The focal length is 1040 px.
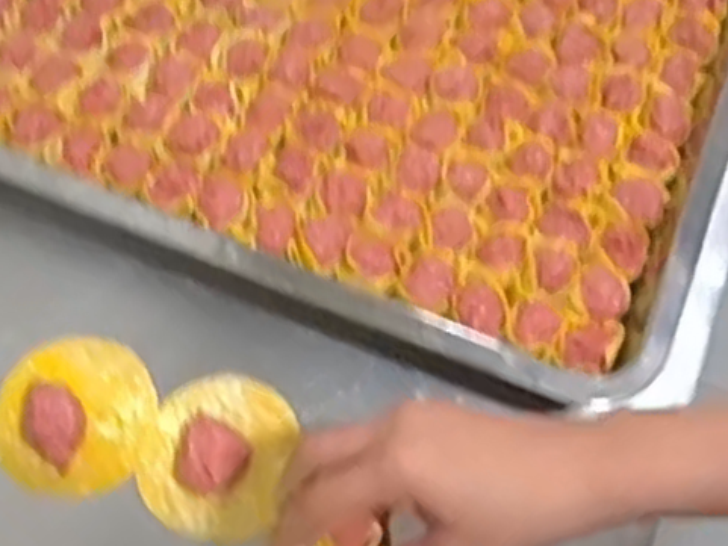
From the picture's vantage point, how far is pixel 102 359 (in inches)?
21.46

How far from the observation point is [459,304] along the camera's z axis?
0.536 m

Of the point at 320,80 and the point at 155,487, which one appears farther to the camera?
the point at 320,80

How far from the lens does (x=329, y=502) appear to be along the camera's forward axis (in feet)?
1.319

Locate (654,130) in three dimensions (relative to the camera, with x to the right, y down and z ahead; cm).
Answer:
(16.1, -7.9, 58.9)

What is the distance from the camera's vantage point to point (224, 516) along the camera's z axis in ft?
1.689

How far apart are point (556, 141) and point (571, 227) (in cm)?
5.3

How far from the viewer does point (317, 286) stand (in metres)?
0.520

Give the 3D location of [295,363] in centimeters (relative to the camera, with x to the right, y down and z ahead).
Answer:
(-3.8, 5.0, 56.6)

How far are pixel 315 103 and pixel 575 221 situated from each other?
156 mm

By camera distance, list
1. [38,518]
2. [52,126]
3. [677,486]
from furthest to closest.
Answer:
[52,126] → [38,518] → [677,486]

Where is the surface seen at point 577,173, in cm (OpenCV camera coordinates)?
(11.6, -5.4, 57.5)

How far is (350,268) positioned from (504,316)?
0.273 ft

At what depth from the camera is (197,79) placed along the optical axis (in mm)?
579

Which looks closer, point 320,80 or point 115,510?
point 115,510

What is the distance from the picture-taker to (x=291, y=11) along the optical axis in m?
0.607

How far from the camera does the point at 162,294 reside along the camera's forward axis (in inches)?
23.01

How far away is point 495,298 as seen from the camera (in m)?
0.540

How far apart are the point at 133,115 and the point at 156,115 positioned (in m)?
0.013

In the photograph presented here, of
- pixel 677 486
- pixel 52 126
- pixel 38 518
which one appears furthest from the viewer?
pixel 52 126

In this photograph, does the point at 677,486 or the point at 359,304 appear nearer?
the point at 677,486

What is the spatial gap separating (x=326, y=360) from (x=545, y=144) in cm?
16.9

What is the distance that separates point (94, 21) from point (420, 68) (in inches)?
7.40
